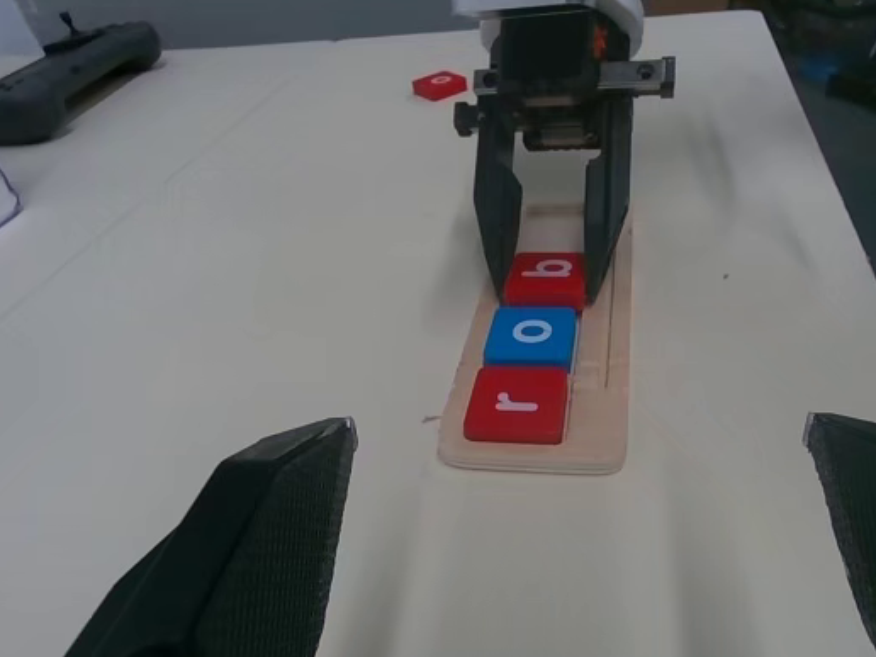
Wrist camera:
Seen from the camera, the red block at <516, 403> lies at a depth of 21.6 cm.
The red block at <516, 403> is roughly 3.1 cm across.
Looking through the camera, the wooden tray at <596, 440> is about 20.7 cm away.
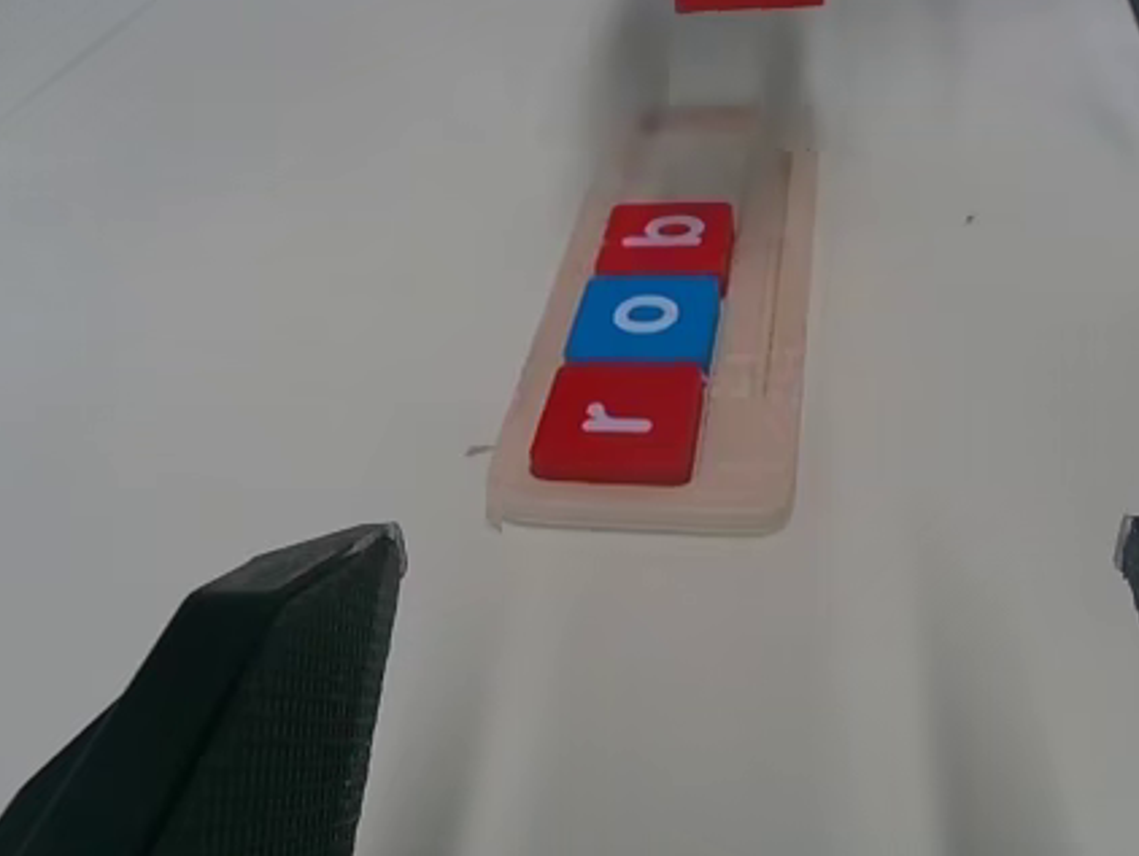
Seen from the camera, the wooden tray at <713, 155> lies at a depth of 29.6 cm.
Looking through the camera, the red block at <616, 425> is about 20.9 cm away.
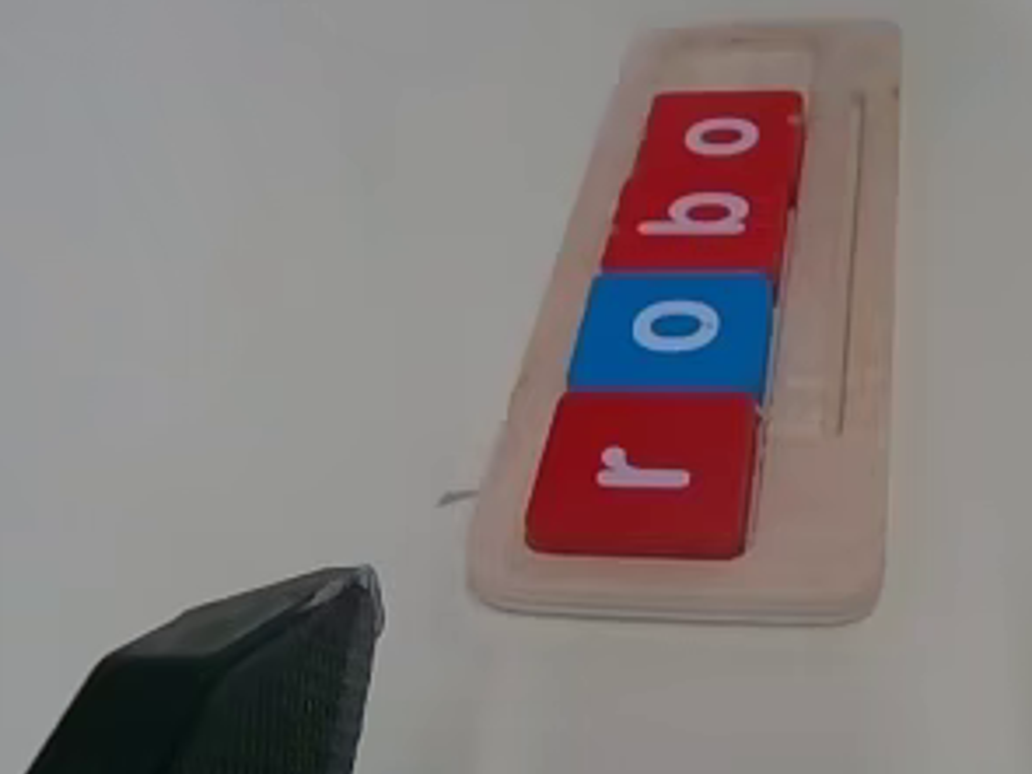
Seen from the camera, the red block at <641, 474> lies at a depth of 20.1 cm.
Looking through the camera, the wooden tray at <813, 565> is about 19.3 cm away.
